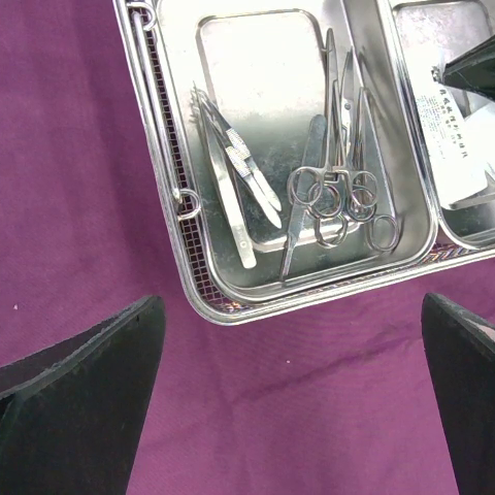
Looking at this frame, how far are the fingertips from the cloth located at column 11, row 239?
about 226 mm
